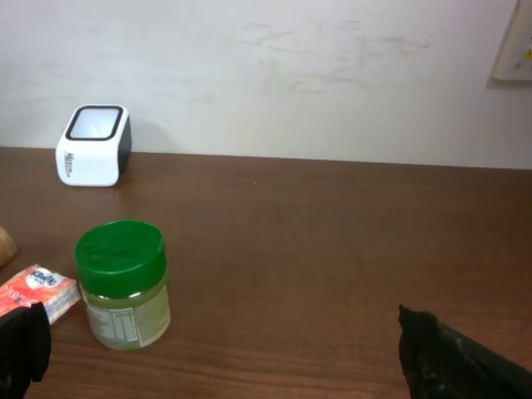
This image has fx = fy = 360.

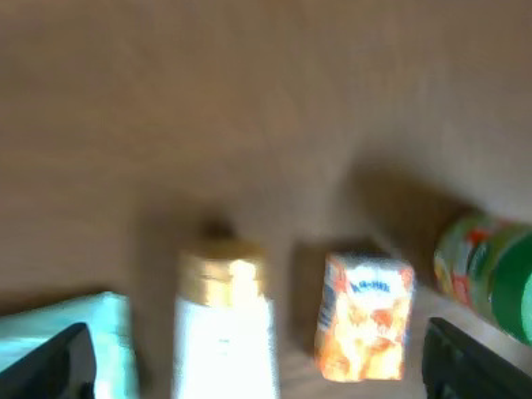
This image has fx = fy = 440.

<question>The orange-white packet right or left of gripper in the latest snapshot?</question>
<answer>right</answer>
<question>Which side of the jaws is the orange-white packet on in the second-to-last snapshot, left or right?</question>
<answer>left</answer>
